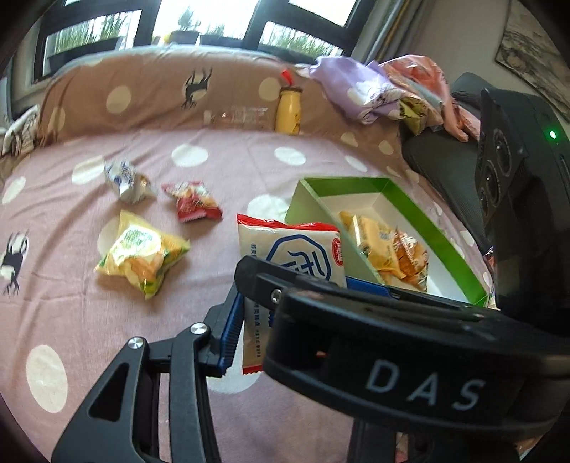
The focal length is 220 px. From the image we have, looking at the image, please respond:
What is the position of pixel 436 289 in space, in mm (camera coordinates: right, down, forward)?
(253, 94, 296)

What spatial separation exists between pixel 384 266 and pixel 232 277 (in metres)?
0.174

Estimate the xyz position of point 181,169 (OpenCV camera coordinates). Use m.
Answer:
(-0.169, -0.103, 0.315)

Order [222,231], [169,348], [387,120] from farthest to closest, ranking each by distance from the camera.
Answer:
1. [387,120]
2. [222,231]
3. [169,348]

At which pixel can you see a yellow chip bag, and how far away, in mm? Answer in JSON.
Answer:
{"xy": [143, 256], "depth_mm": 172}

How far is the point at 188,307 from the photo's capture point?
0.185 meters

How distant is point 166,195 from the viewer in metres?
0.271

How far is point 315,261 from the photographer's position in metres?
0.132

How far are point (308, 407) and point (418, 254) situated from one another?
23.5 cm

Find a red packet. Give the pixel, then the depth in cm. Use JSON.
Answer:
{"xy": [192, 205], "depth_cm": 24.4}

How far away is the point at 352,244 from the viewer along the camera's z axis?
20.0cm

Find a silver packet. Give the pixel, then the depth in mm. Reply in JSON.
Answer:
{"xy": [127, 180], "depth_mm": 208}

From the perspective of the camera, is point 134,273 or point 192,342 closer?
point 192,342

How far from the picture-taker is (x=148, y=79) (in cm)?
34.6

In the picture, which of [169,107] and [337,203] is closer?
[337,203]

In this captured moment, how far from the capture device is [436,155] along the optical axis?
0.684m

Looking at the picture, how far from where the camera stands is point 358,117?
0.569m

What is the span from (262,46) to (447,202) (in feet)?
3.992

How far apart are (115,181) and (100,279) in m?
0.115

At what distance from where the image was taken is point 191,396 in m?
0.045
